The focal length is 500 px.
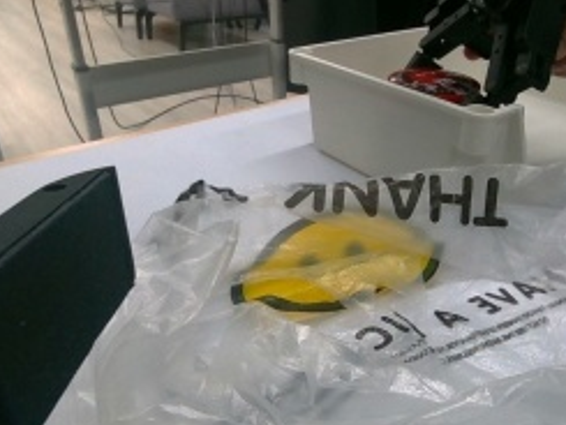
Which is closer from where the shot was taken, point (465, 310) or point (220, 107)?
point (465, 310)

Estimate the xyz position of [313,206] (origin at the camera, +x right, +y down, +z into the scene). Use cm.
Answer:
(1.6, -0.3, 26.1)

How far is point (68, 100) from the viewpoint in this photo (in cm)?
250.0

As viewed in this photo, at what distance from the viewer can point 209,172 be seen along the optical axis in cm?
39.4

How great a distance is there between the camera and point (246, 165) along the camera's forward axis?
404 millimetres

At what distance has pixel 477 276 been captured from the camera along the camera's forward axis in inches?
10.46

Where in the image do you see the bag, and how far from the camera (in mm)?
(363, 303), 243 mm

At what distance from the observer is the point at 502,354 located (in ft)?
0.713

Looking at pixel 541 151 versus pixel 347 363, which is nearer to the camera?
pixel 347 363

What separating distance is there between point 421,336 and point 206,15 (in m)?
2.784

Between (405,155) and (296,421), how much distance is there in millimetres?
198

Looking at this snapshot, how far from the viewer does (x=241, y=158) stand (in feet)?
1.364

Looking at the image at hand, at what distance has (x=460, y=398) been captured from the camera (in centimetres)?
16.3

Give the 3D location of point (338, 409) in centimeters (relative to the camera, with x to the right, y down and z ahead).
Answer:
(2.1, 7.4, 18.8)

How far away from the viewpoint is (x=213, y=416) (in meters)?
0.171

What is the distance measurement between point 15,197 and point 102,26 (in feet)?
10.890

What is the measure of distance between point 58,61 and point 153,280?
3.170 metres
